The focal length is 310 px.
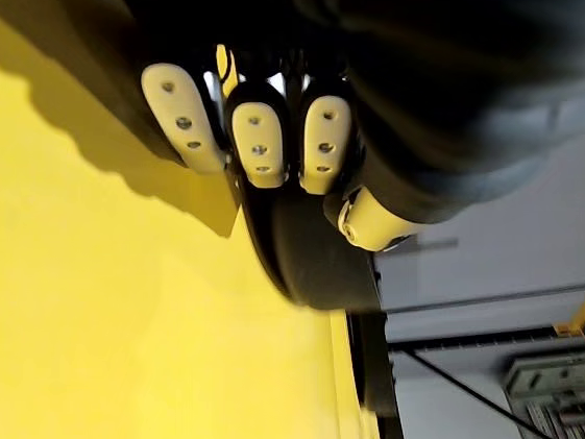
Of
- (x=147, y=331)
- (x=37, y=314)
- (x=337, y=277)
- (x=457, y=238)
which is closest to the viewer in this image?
(x=37, y=314)

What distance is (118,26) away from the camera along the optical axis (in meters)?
0.094

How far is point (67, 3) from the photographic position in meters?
0.079

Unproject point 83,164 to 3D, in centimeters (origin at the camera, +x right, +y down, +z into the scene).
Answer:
(-4.8, -1.3, 7.4)

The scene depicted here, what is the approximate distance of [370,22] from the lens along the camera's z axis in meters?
0.051

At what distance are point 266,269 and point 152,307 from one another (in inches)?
3.37

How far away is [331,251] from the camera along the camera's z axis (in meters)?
0.157

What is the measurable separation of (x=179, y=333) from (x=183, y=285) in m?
0.014

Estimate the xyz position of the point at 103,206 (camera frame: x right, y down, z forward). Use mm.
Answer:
(-44, -3, 76)

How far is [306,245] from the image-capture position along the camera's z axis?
0.512 ft

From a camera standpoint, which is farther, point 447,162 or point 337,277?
point 337,277

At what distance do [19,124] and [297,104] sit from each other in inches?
2.45

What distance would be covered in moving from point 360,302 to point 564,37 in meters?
0.153

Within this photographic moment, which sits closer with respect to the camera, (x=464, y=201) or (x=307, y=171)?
(x=464, y=201)

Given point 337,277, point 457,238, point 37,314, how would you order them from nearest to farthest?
point 37,314, point 337,277, point 457,238

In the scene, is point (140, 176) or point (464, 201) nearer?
point (464, 201)

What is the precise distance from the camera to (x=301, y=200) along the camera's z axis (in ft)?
0.471

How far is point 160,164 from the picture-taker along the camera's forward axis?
98 mm

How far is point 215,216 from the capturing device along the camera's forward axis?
12.5cm

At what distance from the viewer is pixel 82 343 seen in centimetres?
6.3

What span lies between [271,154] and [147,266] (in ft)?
0.157

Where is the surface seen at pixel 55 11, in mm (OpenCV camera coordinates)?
(-54, -48, 75)

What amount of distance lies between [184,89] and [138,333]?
0.061m
